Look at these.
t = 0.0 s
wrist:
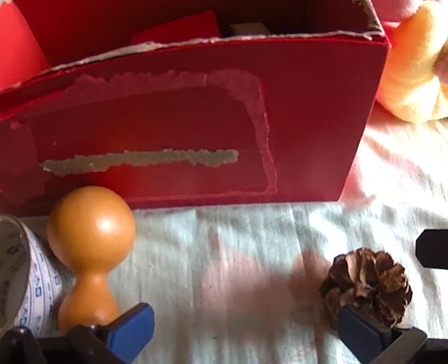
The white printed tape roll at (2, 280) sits 20.6 centimetres from the camera.
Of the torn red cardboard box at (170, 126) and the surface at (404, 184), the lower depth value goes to the torn red cardboard box at (170, 126).
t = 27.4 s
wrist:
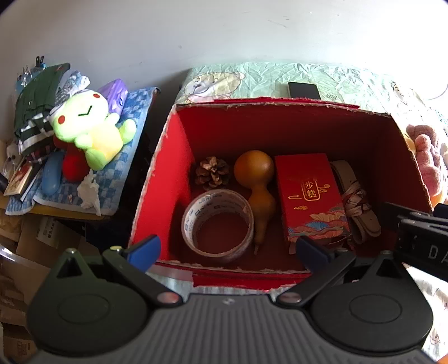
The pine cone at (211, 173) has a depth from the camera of 29.2 centimetres.
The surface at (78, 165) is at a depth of 35.6 centimetres.
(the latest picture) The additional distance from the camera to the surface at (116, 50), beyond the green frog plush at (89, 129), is 15.3 centimetres.
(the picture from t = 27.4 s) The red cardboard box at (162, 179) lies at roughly 21.4 centimetres from the camera.
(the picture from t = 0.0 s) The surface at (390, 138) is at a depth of 24.0 centimetres.
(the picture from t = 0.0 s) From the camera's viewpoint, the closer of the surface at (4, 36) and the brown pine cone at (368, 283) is the brown pine cone at (368, 283).
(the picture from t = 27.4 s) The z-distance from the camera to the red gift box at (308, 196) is 25.3 centimetres.
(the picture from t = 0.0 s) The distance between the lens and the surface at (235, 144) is 16.9 centimetres.
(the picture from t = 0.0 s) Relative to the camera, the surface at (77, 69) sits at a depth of 12.2 centimetres.
